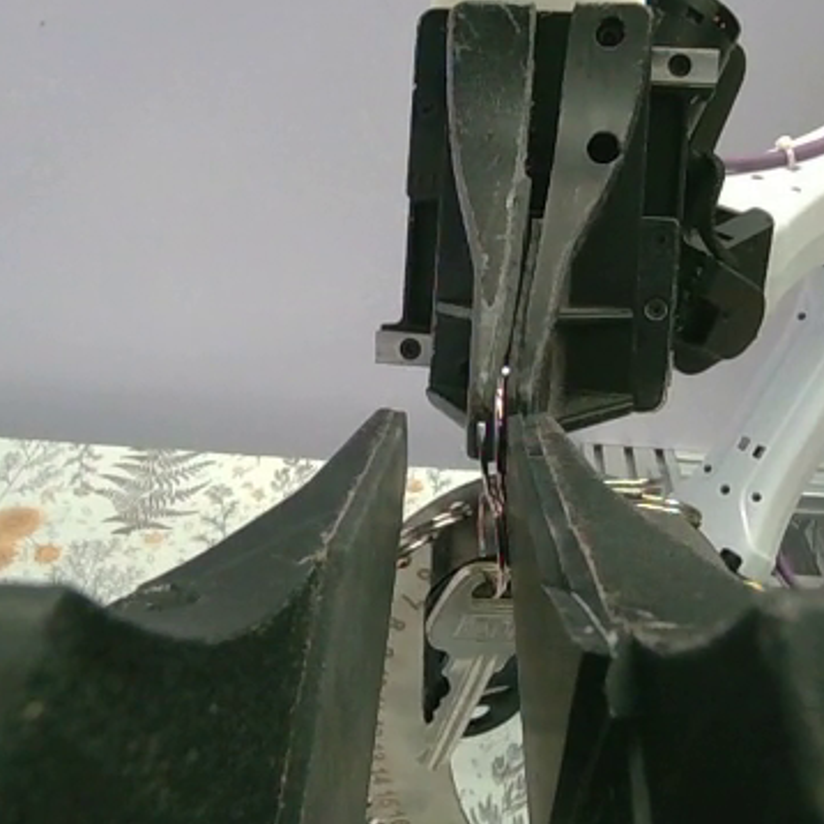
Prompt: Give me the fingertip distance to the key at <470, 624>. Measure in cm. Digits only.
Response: 3

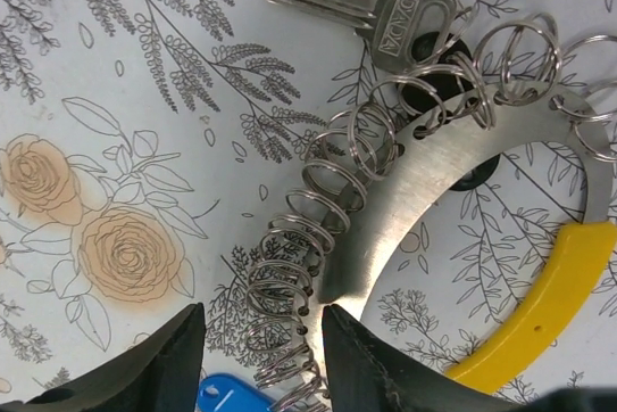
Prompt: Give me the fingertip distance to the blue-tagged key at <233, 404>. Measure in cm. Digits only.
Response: 5

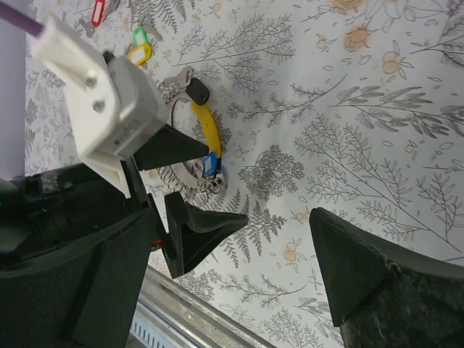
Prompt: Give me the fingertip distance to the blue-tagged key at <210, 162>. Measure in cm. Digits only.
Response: 18

